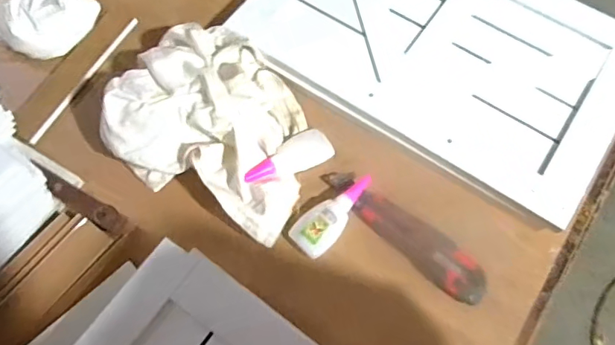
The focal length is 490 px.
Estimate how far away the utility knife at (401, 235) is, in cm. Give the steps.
Opposite edges: (332, 172), (479, 302)
Real size across the line of sight: about 19.7 cm
Apparent size = sqrt((479 - 332)^2 + (302 - 172)^2) = 196 px
Distance = focal length * real size / apparent size = 490 * 19.7 / 196 = 49.2 cm
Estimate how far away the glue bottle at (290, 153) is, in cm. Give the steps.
Opposite edges: (244, 181), (328, 139)
Real size across the line of sight: about 9.9 cm
Apparent size = sqrt((328 - 244)^2 + (181 - 139)^2) = 94 px
Distance = focal length * real size / apparent size = 490 * 9.9 / 94 = 51.6 cm
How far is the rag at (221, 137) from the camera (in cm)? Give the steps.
Opposite edges: (103, 90), (300, 186)
Real size across the line of sight: about 22.9 cm
Apparent size = sqrt((300 - 103)^2 + (186 - 90)^2) = 219 px
Distance = focal length * real size / apparent size = 490 * 22.9 / 219 = 51.2 cm
